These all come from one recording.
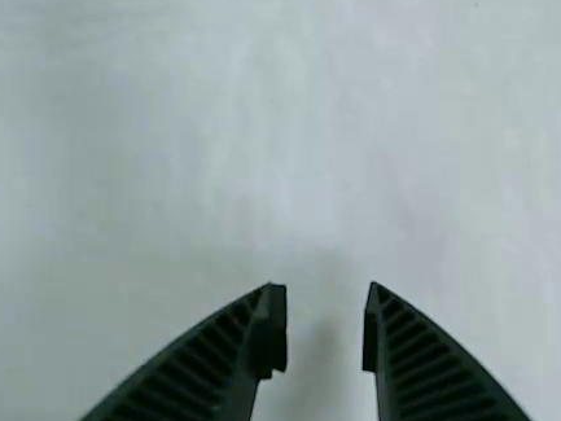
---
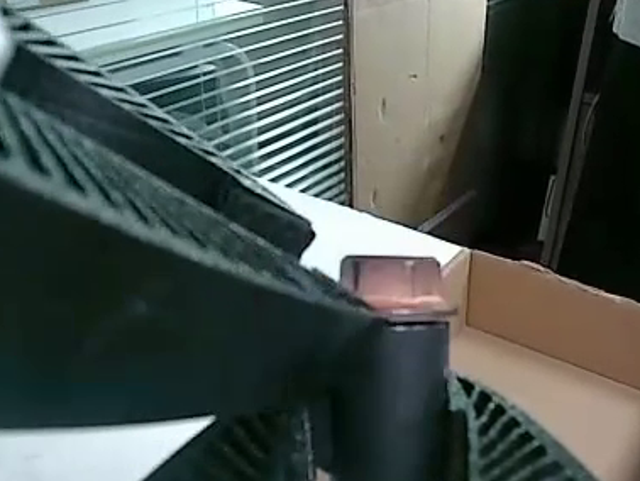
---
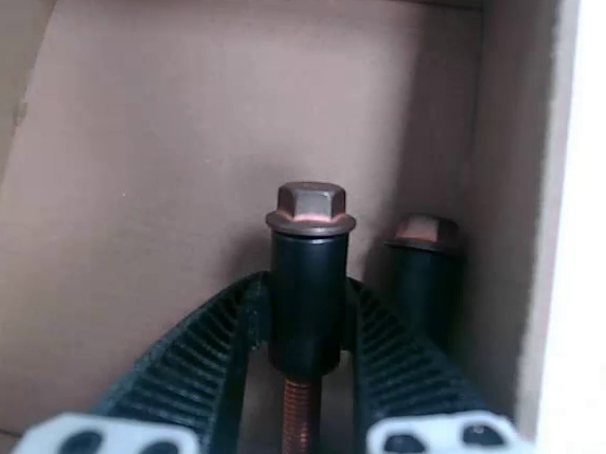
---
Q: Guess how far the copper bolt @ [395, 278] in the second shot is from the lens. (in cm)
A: 12.5
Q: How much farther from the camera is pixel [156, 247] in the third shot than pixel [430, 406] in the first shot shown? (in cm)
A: 5.3
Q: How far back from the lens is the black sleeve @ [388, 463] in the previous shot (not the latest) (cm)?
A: 12.2
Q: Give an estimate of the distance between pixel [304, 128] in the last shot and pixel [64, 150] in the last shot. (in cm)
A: 7.6
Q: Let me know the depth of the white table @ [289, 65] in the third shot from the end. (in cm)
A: 15.2
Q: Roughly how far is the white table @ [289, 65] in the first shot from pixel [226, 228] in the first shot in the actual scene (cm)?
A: 4.5
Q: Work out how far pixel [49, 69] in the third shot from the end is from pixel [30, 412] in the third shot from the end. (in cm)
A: 9.6
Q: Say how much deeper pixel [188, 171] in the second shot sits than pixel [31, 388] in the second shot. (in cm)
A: 6.0
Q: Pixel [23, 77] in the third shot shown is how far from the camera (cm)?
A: 15.6
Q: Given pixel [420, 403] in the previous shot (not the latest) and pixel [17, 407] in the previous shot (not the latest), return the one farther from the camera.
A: pixel [420, 403] in the previous shot (not the latest)
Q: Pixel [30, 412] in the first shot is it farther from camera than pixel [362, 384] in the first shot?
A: Yes
